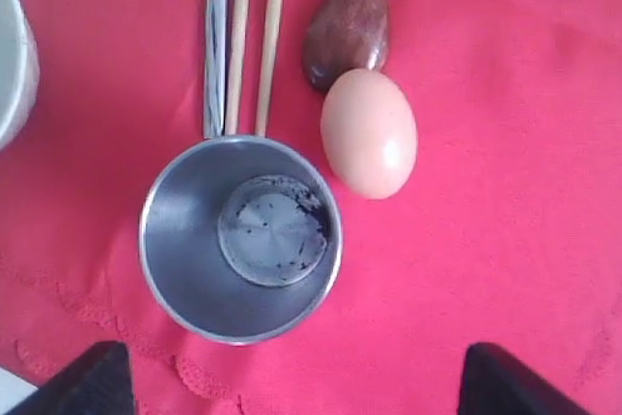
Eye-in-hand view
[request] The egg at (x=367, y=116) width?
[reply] ~4.1cm.
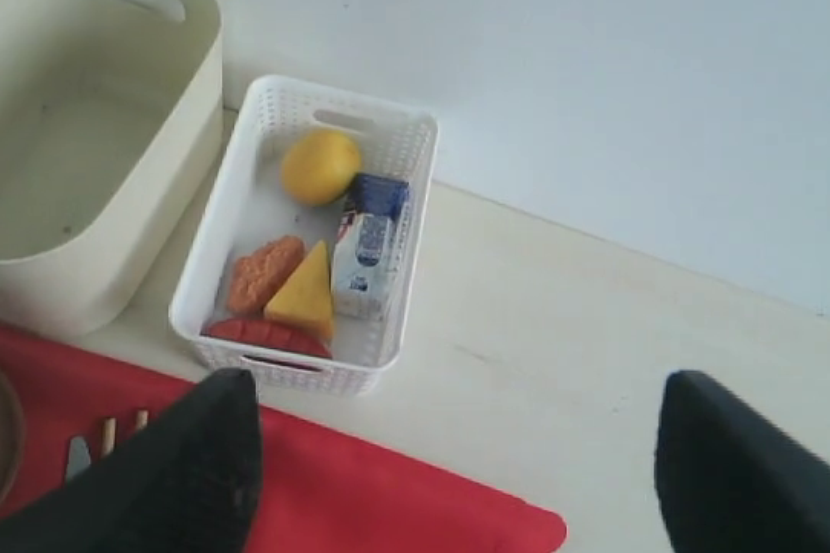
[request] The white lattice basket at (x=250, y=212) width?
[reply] ~14.7cm.
